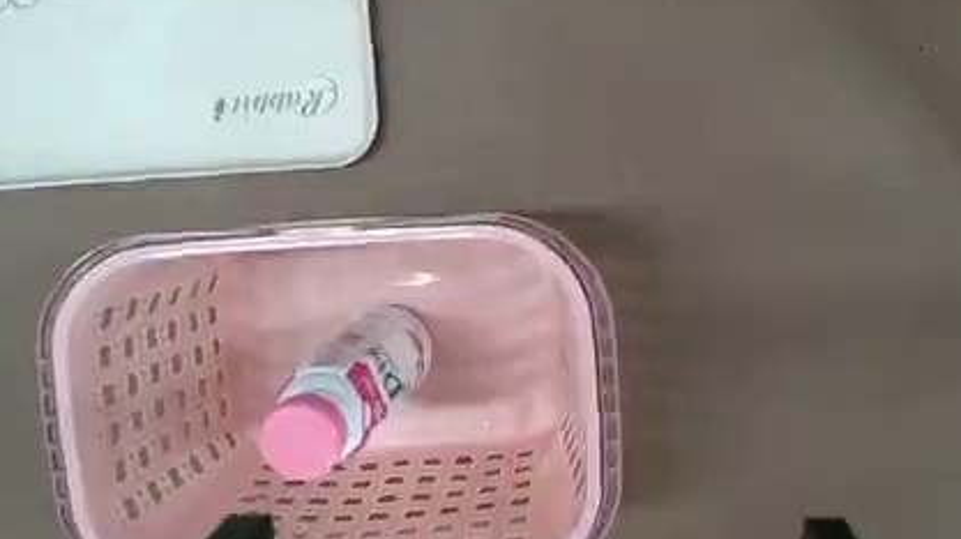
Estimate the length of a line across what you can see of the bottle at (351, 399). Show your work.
Physical size ≈ 5.0 cm
Edge pixels: (309, 359), (376, 422)
Size in pixels = √((376 - 309)² + (422 - 359)²) = 92 px
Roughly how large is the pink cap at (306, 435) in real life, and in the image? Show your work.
Physical size ≈ 4.1 cm
Edge pixels: (273, 469), (333, 409)
Size in pixels = √((333 - 273)² + (469 - 409)²) = 85 px
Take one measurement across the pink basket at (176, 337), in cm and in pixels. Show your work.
Physical size ≈ 29.8 cm
Edge pixels: (46, 423), (617, 391)
Size in pixels = √((617 - 46)² + (423 - 391)²) = 572 px
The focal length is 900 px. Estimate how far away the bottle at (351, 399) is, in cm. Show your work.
Depth = focal length × physical size / size in pixels = 900 × 5.0 / 92 = 48.9 cm
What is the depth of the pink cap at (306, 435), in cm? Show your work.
Depth = focal length × physical size / size in pixels = 900 × 4.1 / 85 = 43.4 cm
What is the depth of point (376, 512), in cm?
55.6
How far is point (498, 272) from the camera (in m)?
0.628
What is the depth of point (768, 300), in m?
0.633
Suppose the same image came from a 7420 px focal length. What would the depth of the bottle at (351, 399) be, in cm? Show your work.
Depth = focal length × physical size / size in pixels = 7420 × 5.0 / 92 = 403.3 cm
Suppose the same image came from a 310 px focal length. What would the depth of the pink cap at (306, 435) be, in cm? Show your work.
Depth = focal length × physical size / size in pixels = 310 × 4.1 / 85 = 15.0 cm
